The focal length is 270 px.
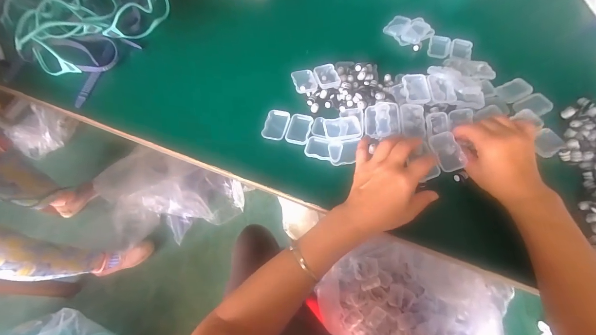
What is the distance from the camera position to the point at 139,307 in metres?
1.02

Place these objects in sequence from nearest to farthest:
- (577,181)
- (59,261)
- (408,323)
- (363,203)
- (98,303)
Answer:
(363,203), (577,181), (408,323), (59,261), (98,303)

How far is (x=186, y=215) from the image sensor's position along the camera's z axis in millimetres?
1069

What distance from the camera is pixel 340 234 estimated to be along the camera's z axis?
1.040 ft

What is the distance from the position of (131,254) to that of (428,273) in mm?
1033

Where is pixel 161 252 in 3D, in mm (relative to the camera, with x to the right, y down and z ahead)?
(-530, 332, 1056)

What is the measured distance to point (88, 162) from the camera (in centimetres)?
141.4

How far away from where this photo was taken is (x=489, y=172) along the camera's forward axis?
1.119 ft

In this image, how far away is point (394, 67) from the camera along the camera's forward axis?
21.91 inches

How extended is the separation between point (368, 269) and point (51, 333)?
3.148 ft

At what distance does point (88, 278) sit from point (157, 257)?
0.26 metres

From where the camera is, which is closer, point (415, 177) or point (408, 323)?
point (415, 177)

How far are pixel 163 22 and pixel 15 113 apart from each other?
3.679 ft

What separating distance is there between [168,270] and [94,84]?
0.77 metres

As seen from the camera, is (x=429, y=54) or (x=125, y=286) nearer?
(x=429, y=54)

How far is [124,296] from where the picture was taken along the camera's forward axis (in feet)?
3.35

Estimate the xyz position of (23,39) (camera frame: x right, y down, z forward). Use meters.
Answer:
(-0.522, -0.244, 0.518)

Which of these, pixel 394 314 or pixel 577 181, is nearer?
pixel 577 181

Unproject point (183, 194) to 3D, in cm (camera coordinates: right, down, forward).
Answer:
(-44.2, 10.5, 105.3)

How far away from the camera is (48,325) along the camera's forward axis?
2.741 feet

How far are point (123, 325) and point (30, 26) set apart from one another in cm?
99.8

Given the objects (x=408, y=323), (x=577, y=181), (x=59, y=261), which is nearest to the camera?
(x=577, y=181)

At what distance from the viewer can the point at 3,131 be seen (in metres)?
1.20
